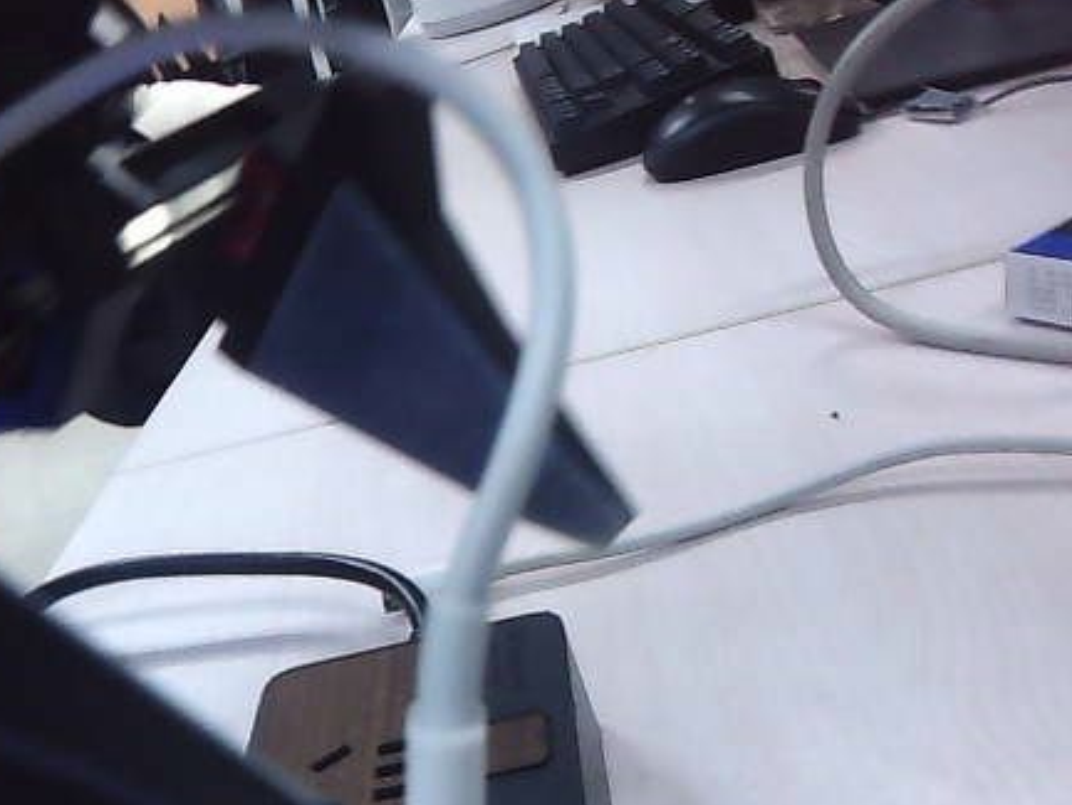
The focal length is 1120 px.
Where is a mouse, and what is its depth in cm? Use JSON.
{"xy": [729, 125], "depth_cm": 58.4}
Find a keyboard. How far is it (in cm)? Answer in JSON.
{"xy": [602, 78], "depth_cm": 72.4}
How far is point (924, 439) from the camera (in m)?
0.33
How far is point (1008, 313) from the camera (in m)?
0.37
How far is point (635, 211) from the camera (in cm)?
58.6
